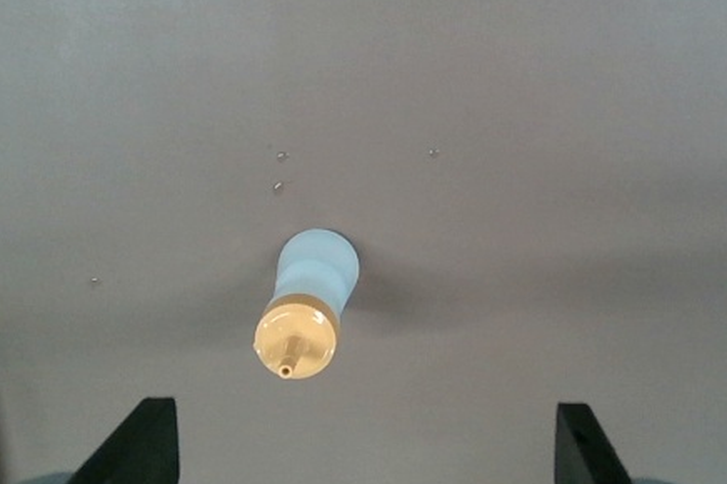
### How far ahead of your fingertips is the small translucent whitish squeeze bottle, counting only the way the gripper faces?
Approx. 9.5 inches.

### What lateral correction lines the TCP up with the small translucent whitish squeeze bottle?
Left by 2.4 inches.

